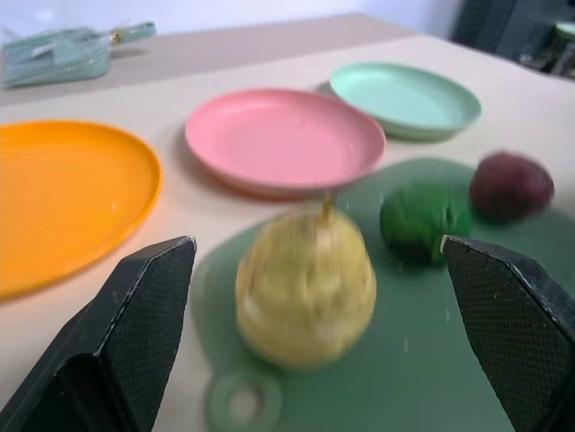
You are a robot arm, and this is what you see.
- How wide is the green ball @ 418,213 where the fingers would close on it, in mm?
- The real-world width of the green ball @ 418,213 is close to 57 mm.
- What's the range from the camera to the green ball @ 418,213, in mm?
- Seen from the camera, the green ball @ 418,213 lies at a depth of 224 mm.
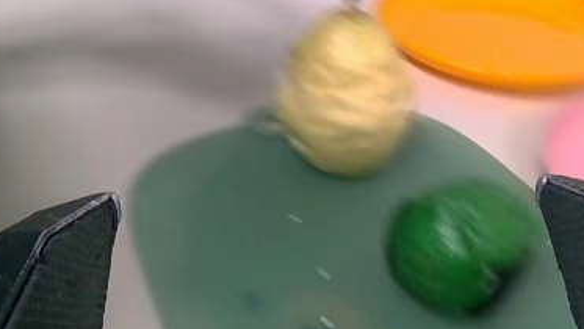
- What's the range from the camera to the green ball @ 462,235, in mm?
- Seen from the camera, the green ball @ 462,235 lies at a depth of 237 mm.
